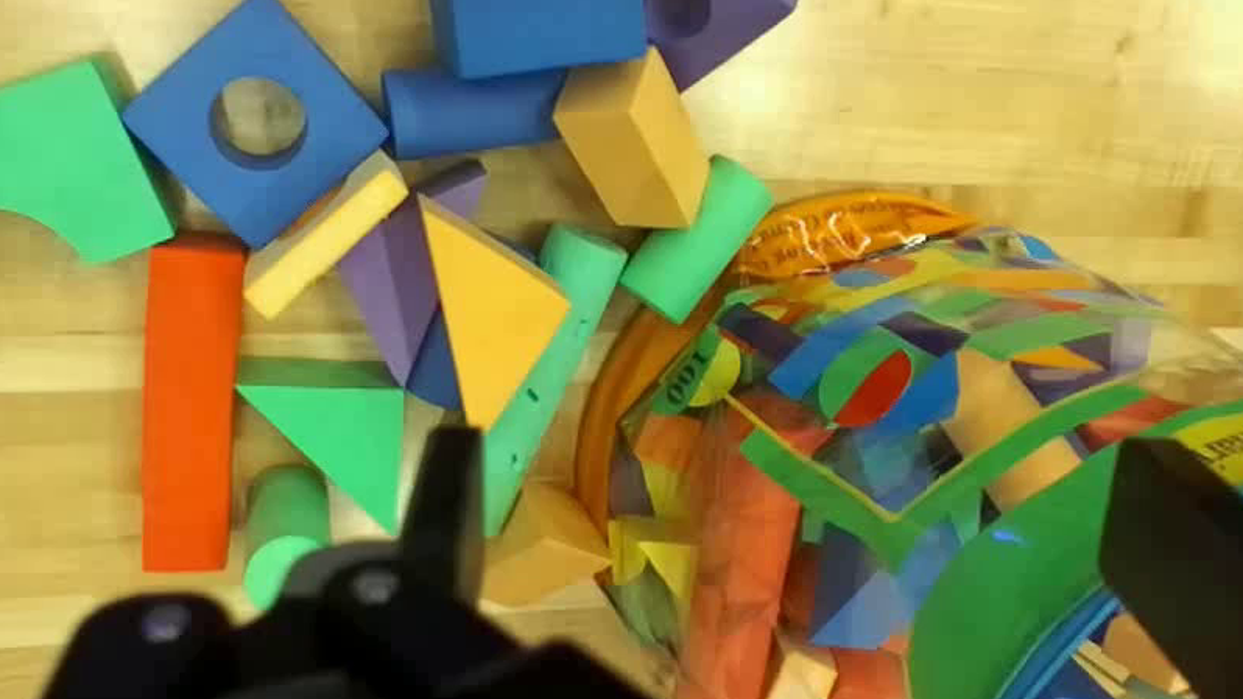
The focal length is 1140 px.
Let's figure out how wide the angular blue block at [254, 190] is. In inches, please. About 3.0in
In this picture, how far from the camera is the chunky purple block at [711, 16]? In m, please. About 0.464m
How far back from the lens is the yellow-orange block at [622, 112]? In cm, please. About 45.5cm
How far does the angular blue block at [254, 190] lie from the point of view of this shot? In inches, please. About 18.3in
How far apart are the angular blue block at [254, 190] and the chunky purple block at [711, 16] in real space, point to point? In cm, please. About 19.9cm
